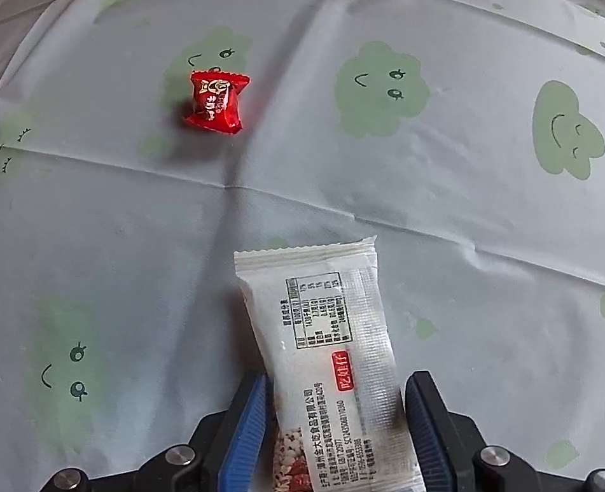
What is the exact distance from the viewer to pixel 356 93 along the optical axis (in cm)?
17.3

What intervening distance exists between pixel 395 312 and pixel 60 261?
5.64 inches

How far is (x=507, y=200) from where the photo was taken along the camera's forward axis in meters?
0.15

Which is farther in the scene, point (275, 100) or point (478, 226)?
point (275, 100)

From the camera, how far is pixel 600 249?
0.13m

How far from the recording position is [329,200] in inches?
5.98

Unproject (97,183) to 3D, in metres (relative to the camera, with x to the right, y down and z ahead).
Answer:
(-0.097, -0.030, 0.165)

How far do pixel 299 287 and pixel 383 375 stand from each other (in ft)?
0.13

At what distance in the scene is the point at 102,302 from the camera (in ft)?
0.47

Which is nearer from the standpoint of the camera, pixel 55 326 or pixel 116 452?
pixel 116 452

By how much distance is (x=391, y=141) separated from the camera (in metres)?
0.16

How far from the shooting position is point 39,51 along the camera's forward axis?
209 millimetres

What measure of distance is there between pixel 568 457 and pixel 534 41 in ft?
0.74

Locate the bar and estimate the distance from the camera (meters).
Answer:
(329, 380), 0.113 meters

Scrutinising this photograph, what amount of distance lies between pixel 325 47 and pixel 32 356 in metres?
0.20

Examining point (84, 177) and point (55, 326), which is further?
point (84, 177)

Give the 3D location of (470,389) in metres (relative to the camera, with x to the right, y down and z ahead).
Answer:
(0.057, 0.049, 0.119)

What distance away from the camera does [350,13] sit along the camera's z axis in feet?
0.65
